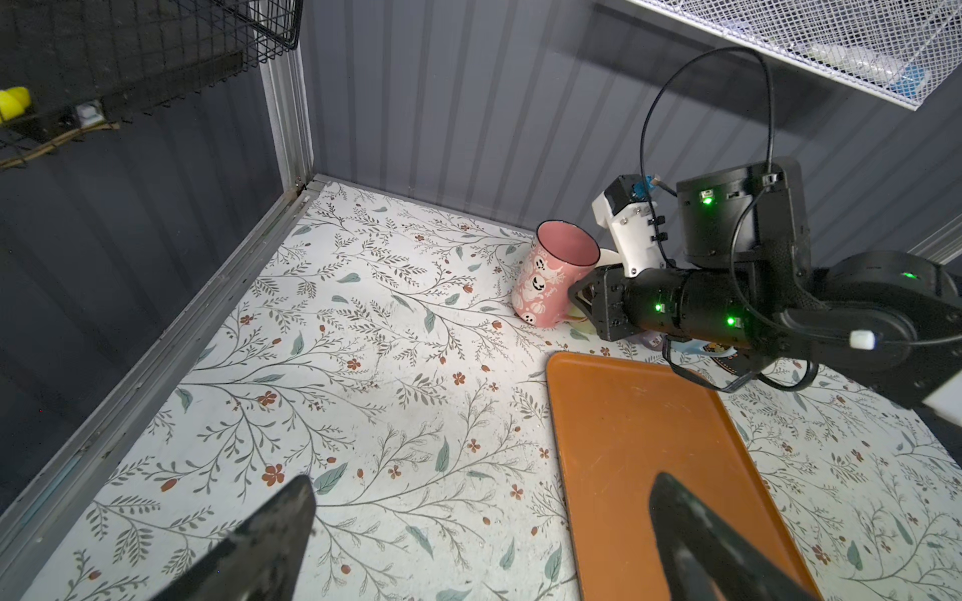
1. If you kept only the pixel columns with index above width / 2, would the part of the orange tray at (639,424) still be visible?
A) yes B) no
A) yes
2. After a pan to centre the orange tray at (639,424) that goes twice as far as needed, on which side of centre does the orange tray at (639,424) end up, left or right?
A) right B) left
B) left
